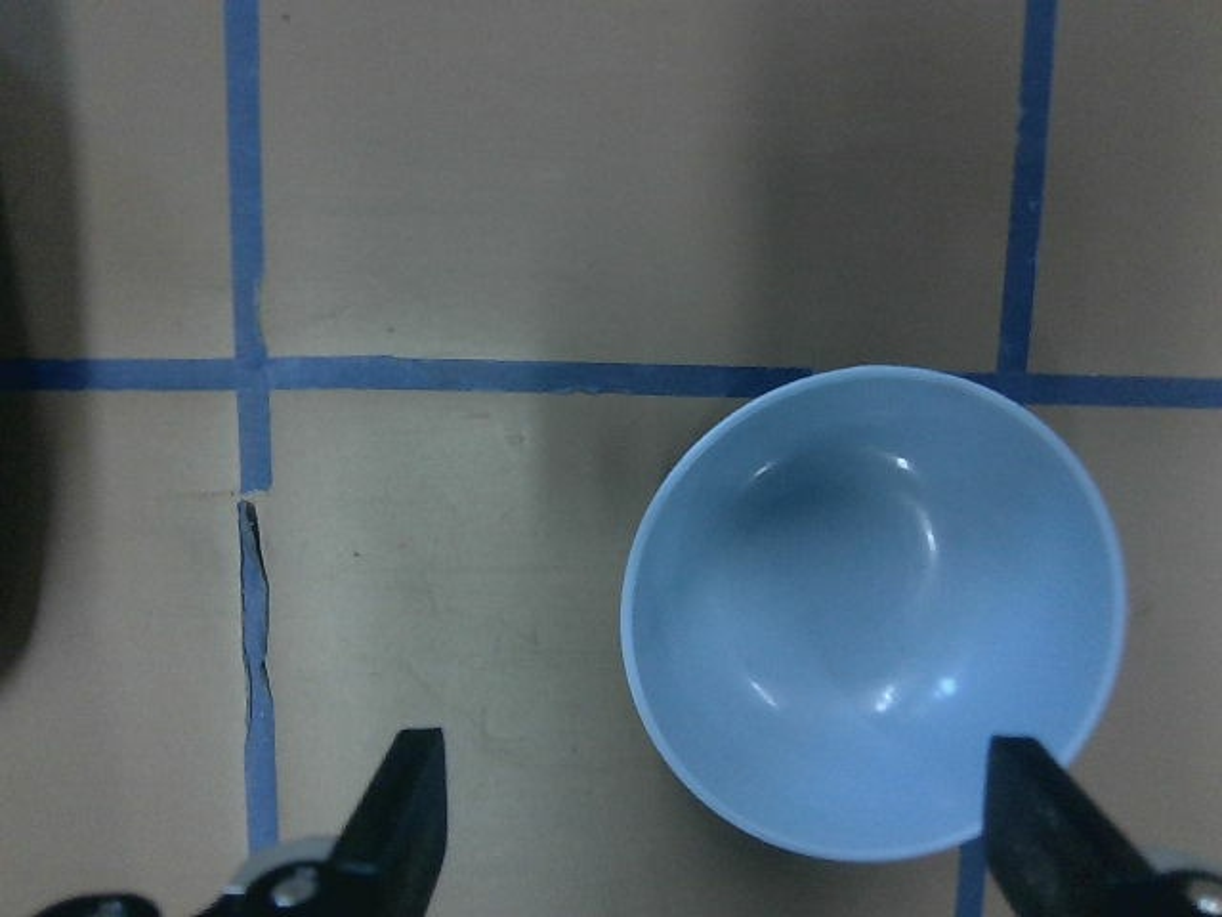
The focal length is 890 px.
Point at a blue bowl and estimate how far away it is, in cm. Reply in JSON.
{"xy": [875, 577], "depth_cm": 28.6}
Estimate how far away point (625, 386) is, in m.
0.28
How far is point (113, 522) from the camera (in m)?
0.28
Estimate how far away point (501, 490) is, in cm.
28.6
